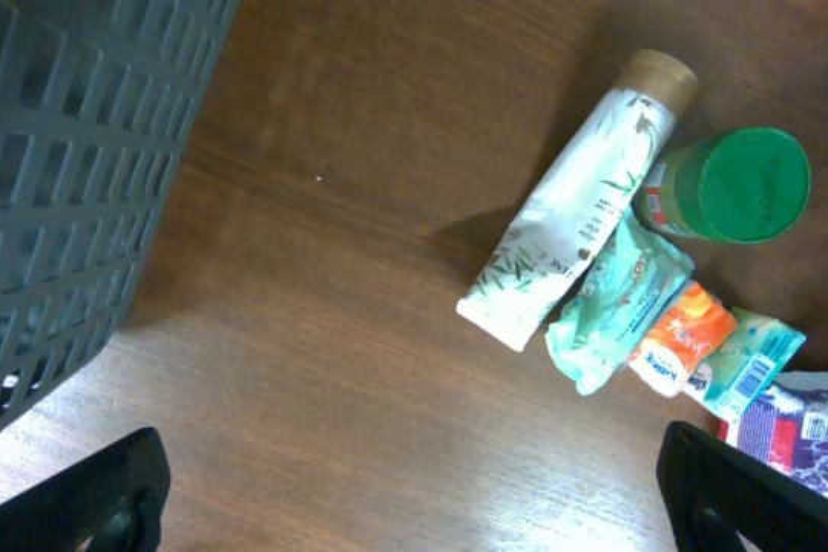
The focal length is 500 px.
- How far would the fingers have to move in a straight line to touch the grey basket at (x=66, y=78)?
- 17.6 cm, roughly.
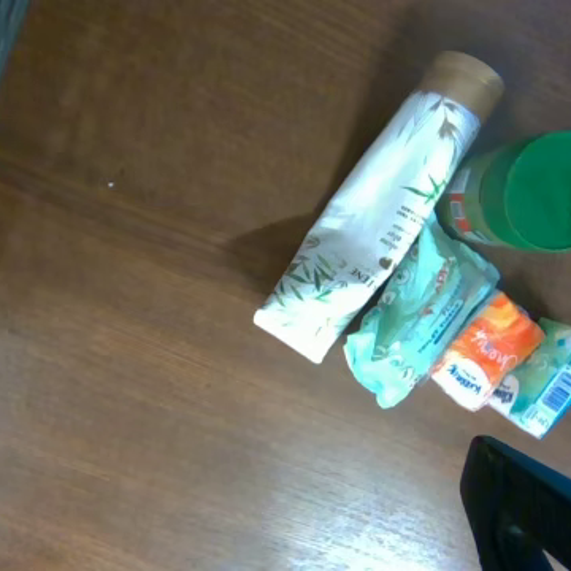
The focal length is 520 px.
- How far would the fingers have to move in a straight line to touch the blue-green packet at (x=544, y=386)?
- 32.4 cm, roughly.
